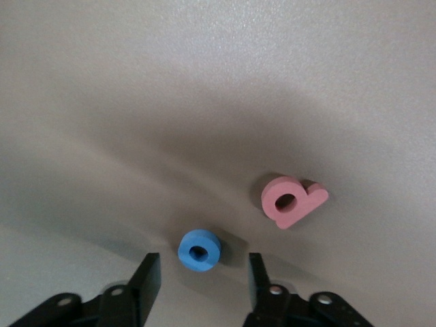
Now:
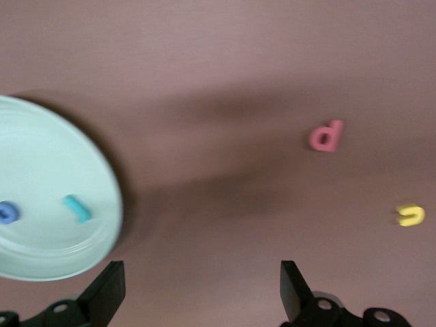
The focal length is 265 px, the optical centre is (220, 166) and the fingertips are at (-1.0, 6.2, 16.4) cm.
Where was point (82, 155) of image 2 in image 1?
out of view
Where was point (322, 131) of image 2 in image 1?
[293, 191]
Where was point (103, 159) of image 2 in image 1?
out of view
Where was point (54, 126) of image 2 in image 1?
out of view
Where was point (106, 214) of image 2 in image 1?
out of view
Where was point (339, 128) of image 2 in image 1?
[317, 203]
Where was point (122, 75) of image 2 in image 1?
out of view
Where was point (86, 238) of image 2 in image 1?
out of view
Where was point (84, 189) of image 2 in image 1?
out of view
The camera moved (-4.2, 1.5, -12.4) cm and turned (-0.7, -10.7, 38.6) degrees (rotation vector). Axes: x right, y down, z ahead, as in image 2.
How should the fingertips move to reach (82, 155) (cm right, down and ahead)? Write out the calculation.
In image 1: out of view, so can't triangulate
Depth ≈ 25.5 cm
Right of the camera = (x - centre x) · depth / focal length = (82 - 220) · 25.5 / 265 = -13.3 cm
Down from the camera = (y - centre y) · depth / focal length = (155 - 166) · 25.5 / 265 = -1.1 cm
From the fingertips = (right, down, depth) - fingertips = (-13.3, -1.1, 25.5) - (-1.0, 6.2, 16.4) = (-12.3, -7.3, 9.1) cm
Between the fingers? no
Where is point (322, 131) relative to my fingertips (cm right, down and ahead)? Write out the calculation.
In image 1: (293, 191)
Lens distortion: too large to triangulate
Depth ≈ 25.5 cm
Right of the camera ≈ 10.0 cm
Down from the camera ≈ -3.4 cm
From the fingertips = (right, down, depth) - fingertips = (10.0, -3.4, 25.5) - (-1.0, 6.2, 16.4) = (11.0, -9.6, 9.1) cm
Between the fingers? no
